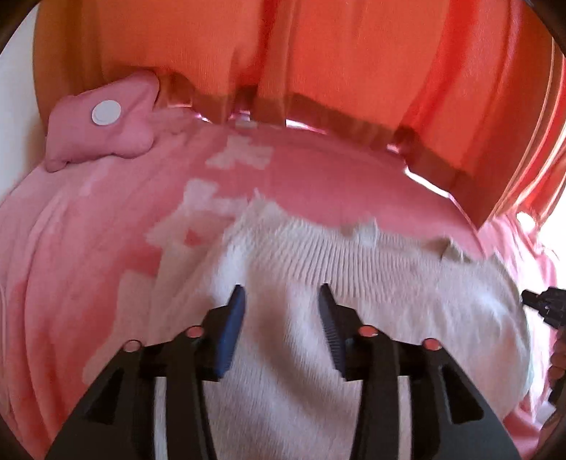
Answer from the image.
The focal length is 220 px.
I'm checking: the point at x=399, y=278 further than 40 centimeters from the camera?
no

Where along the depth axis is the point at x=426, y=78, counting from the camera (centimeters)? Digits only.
29.2

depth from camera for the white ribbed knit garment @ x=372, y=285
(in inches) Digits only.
7.5

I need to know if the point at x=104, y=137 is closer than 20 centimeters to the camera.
no

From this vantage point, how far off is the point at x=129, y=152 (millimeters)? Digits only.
276

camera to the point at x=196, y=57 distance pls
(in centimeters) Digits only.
25.2

